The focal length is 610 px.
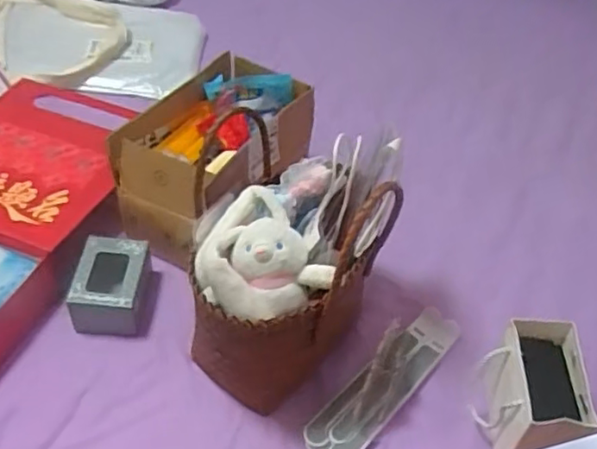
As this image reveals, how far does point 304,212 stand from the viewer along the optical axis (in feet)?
2.437

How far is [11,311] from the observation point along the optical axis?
76.2cm

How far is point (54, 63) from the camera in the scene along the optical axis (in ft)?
4.479

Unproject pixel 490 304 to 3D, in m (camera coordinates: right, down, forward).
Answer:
(0.281, 0.117, 0.893)

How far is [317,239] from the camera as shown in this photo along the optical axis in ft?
2.117

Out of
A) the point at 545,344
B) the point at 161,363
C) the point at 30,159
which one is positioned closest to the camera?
the point at 545,344

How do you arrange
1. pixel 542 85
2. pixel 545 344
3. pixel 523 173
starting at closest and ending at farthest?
pixel 545 344
pixel 523 173
pixel 542 85

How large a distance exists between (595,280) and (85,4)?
44.99 inches

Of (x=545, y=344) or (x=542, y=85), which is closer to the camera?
(x=545, y=344)

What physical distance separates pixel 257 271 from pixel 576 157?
72.2cm

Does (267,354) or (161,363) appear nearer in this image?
(267,354)

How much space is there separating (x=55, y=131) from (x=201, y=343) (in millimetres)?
501

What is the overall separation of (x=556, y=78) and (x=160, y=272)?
2.828 ft

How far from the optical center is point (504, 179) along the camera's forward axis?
1.049m

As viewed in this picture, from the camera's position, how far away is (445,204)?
0.977 meters

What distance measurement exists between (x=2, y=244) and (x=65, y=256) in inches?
3.40

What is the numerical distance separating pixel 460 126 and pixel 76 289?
725 mm

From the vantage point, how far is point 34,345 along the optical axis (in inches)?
29.82

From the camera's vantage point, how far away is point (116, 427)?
2.368ft

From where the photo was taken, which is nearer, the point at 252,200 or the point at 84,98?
the point at 252,200

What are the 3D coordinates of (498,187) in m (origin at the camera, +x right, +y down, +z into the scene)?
(0.339, -0.062, 1.036)

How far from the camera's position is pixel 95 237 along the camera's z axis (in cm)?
83.2

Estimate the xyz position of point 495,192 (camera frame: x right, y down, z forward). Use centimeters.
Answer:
(33.2, -5.3, 102.8)
